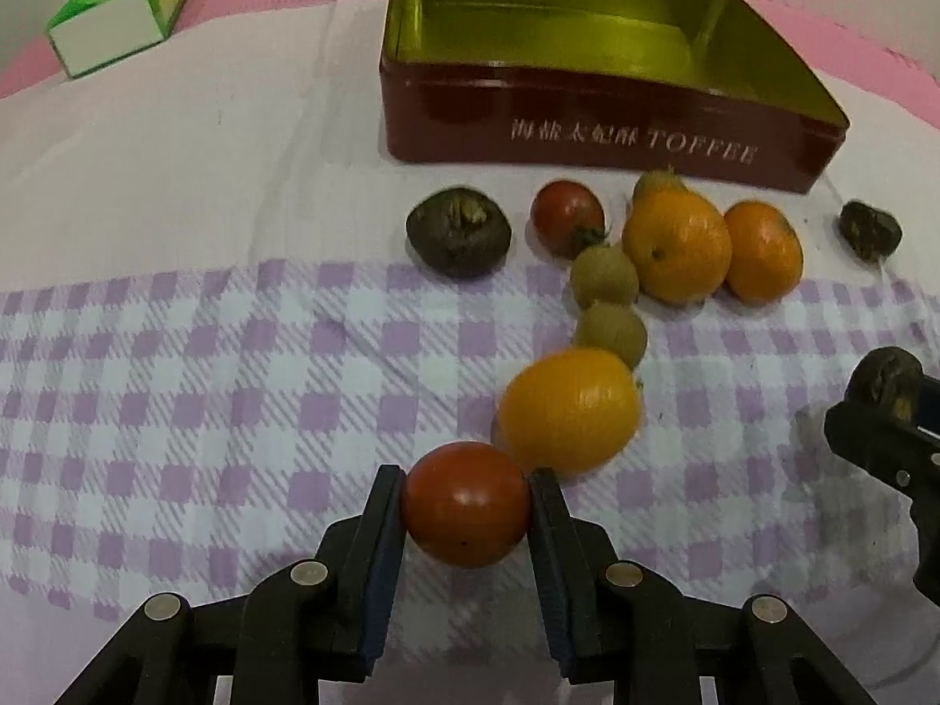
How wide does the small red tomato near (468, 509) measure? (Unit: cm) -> 2.8 cm
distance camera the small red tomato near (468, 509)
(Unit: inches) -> 3.9 in
